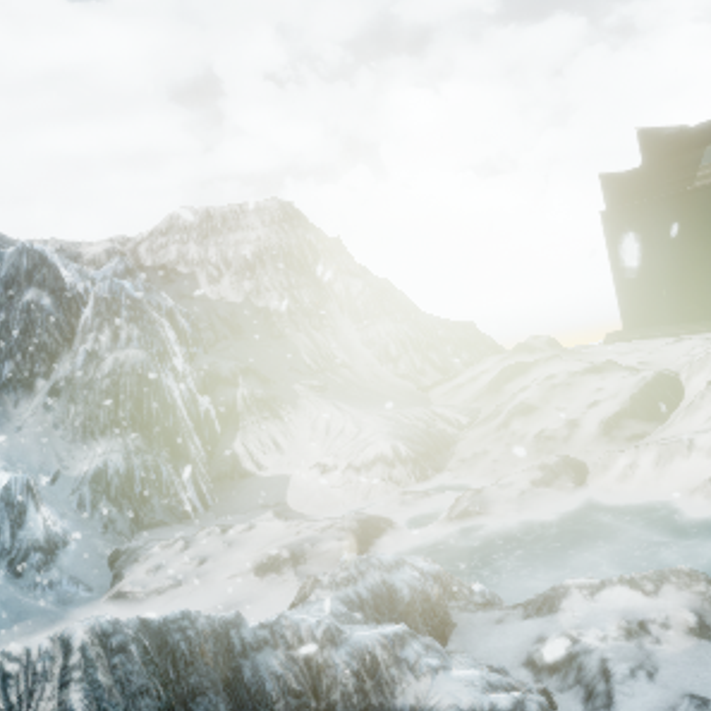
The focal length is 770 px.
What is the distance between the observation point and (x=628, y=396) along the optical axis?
392 inches

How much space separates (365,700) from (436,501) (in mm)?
5781

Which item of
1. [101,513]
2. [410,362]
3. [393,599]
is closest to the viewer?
[393,599]

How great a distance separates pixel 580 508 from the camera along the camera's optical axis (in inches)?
329

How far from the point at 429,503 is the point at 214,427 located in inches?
182

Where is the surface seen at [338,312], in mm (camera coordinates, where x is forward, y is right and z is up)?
(16852, -285, 1018)

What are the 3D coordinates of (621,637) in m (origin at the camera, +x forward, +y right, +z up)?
(4.54, 1.55, -1.60)

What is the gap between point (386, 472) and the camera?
10769 mm

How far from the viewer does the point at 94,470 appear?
10.9m

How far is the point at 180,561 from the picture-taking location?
8762 mm

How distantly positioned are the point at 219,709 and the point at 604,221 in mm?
14924

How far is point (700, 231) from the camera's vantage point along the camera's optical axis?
1461cm

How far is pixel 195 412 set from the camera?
13070mm

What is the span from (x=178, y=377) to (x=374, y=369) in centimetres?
402

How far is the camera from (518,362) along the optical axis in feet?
44.5

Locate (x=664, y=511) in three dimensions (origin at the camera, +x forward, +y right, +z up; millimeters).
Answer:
(7674, 3129, -1532)

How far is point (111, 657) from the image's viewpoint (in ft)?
12.0

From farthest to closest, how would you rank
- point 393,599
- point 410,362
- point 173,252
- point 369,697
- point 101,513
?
point 173,252
point 410,362
point 101,513
point 393,599
point 369,697

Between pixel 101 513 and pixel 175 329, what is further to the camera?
pixel 175 329

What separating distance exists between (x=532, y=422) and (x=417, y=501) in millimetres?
2186

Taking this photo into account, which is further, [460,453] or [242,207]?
[242,207]

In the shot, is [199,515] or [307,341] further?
[307,341]

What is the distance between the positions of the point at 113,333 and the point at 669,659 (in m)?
11.1
